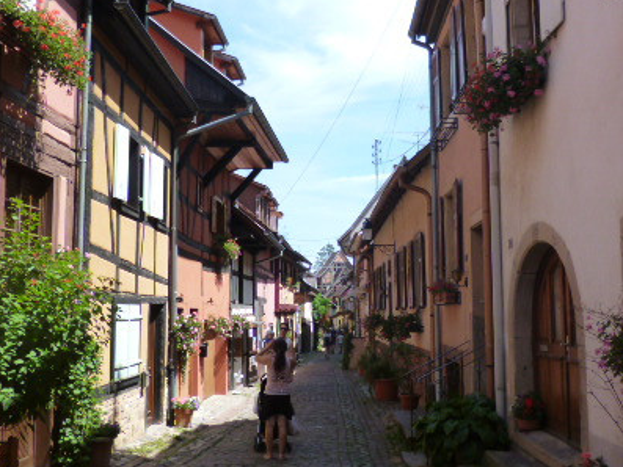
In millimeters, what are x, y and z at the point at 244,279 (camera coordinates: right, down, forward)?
(-1892, 1294, 21897)

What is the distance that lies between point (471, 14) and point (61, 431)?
741cm

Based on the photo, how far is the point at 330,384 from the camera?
2165cm

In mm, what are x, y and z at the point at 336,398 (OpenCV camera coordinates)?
(560, 3667, 17365)

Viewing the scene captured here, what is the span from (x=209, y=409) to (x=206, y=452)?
211 inches

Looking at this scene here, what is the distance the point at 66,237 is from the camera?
8.19 m

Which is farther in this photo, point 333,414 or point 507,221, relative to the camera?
point 333,414

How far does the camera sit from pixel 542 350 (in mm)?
7832

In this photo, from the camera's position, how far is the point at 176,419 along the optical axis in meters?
12.7

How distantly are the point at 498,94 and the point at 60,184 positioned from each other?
4489 millimetres

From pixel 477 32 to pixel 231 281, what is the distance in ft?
38.5

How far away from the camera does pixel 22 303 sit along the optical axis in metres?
5.70

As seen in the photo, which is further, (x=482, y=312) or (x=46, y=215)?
(x=482, y=312)

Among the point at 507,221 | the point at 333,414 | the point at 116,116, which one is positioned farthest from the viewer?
the point at 333,414

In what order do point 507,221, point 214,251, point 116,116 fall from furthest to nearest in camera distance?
point 214,251 → point 116,116 → point 507,221

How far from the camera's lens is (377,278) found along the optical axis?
80.2 feet

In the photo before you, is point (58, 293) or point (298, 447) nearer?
point (58, 293)

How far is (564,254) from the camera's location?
6.49 metres

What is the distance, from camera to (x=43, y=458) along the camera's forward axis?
25.8 feet

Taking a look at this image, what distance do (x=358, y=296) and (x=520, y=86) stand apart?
30.4m

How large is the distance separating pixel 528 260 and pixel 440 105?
18.3 ft

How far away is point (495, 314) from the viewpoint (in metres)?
8.61

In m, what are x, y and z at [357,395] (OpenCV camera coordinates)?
(1.05, 3.72, 17.92)
